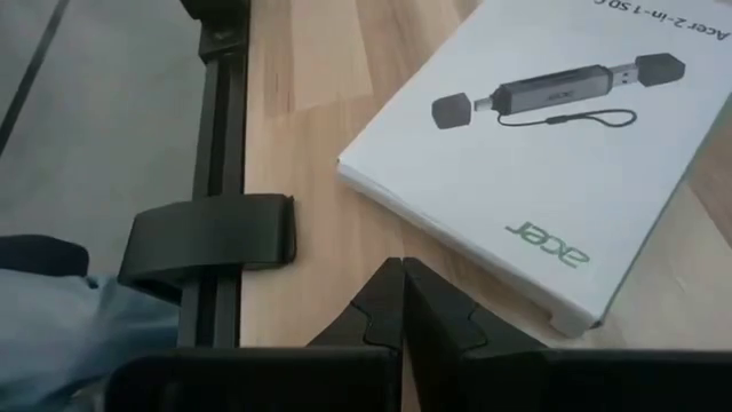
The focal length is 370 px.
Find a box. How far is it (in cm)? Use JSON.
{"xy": [532, 177], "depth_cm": 10.4}
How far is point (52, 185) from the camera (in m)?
1.127
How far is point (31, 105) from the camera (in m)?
1.339
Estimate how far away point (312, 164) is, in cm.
13.9
